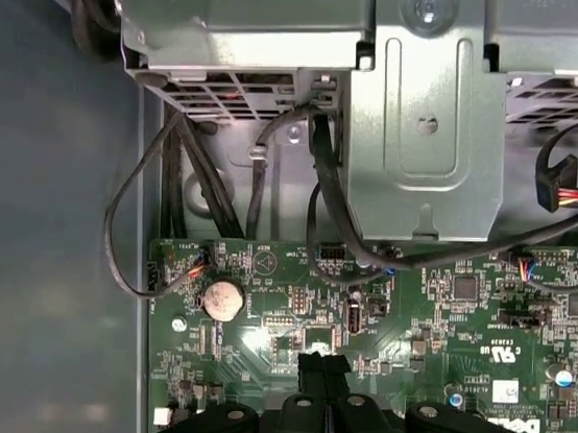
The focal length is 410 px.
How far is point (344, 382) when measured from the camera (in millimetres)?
125

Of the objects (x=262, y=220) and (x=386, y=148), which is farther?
(x=262, y=220)

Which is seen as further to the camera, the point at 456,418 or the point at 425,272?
the point at 425,272

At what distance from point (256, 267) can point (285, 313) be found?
0.028m

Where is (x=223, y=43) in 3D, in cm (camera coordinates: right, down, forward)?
(-2.1, -5.5, 13.0)

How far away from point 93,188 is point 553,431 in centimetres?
24.9

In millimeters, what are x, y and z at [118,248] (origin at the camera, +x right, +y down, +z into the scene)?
(-77, 15, 187)

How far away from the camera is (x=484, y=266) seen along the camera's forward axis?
8.16 inches

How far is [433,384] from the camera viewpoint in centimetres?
21.0

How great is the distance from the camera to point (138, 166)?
186 millimetres

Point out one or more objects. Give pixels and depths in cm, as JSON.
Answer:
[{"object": "metal drive cage", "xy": [422, 111], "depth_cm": 12.5}]

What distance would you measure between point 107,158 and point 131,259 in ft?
0.173

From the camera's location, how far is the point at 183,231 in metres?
0.228

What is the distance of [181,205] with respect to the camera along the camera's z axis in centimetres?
22.9

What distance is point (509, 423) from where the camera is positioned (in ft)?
0.686

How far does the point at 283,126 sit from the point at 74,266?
11.2 cm

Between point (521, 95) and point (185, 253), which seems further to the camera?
point (185, 253)

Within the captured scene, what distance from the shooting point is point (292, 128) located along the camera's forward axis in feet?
0.718
